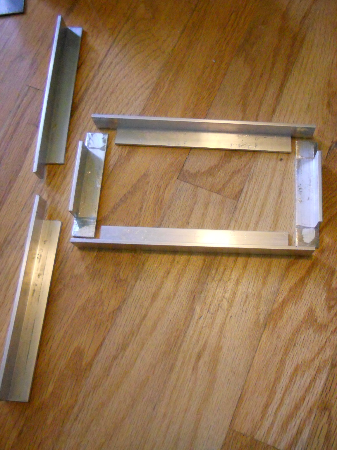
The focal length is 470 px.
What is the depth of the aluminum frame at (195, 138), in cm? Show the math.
Edges: (73, 179), (321, 190)
Actual span ≈ 21.4 cm
Span in pixels = √((321 − 73)² + (190 − 179)²) = 248 px
Distance = focal length × actual span / span in pixels = 470 × 21.4 / 248 = 40.6 cm
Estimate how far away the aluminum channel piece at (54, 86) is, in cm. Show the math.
Edges: (63, 22), (40, 178)
Actual span ≈ 14.5 cm
Span in pixels = √((63 − 40)² + (178 − 22)²) = 158 px
Distance = focal length × actual span / span in pixels = 470 × 14.5 / 158 = 43.1 cm
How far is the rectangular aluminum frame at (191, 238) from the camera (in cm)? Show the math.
Edges: (73, 180), (321, 189)
Actual span ≈ 21.4 cm
Span in pixels = √((321 − 73)² + (189 − 180)²) = 248 px
Distance = focal length × actual span / span in pixels = 470 × 21.4 / 248 = 40.6 cm
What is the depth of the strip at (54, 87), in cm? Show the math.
Edges: (62, 17), (38, 176)
Actual span ≈ 14.8 cm
Span in pixels = √((62 − 38)² + (176 − 17)²) = 161 px
Distance = focal length × actual span / span in pixels = 470 × 14.8 / 161 = 43.2 cm
